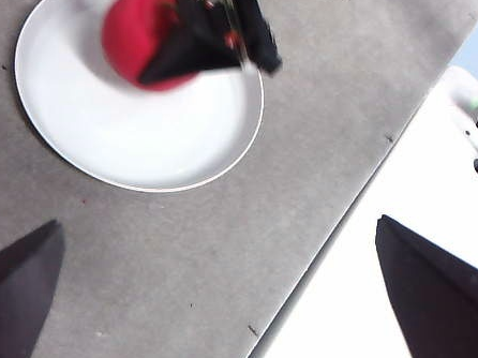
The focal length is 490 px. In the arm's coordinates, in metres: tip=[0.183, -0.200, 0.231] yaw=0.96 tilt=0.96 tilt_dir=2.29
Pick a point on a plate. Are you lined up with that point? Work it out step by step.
Plate: at (135, 139)
Spot straight below the gripper: (110, 343)
Offset right in the picture ≈ 0.001 m
Offset up in the picture ≈ 0.133 m
Picture right, in the arm's axes = (cos(yaw), sin(yaw)) = (cos(0.96), sin(0.96)) = (0.574, 0.819)
Picture up, in the arm's axes = (-sin(yaw), cos(yaw)) = (-0.819, 0.574)
Move = offset right × picture right + offset up × picture up = 0.001 × (0.574, 0.819) + 0.133 × (-0.819, 0.574) = (-0.108, 0.077) m
New position = tip + move = (0.183, -0.200) + (-0.108, 0.077) = (0.075, -0.123) m
Distance to move = √((-0.108)² + 0.077²) = 0.133 m
Lined up (within 0.02 m)? 0.133 ≥ 0.02, so no
